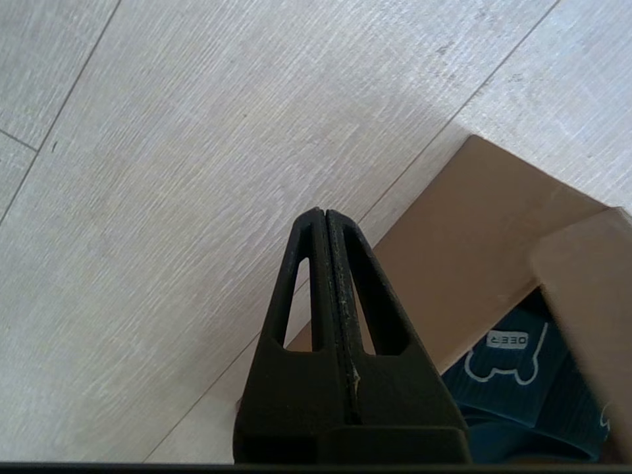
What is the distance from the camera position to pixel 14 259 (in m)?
0.289

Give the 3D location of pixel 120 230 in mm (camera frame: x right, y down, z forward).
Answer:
(-140, -5, 295)

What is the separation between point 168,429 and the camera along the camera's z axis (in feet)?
1.273

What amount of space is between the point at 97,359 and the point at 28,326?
59 millimetres

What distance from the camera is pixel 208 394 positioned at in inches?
14.82

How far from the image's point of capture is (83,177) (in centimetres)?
27.5

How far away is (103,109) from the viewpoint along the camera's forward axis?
10.25 inches

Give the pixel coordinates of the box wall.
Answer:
(477,218)

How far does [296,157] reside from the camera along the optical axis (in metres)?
0.297

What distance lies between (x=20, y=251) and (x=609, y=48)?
1.425 ft

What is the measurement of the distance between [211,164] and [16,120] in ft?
0.402

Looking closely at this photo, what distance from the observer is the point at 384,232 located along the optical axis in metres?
0.338

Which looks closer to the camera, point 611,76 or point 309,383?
point 309,383

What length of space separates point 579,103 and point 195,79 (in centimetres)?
27.1

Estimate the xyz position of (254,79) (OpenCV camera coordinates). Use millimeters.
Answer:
(-40, -100, 270)

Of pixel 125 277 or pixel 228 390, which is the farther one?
pixel 228 390

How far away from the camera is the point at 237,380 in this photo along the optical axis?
37.6 centimetres

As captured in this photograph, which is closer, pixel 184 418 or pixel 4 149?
pixel 4 149
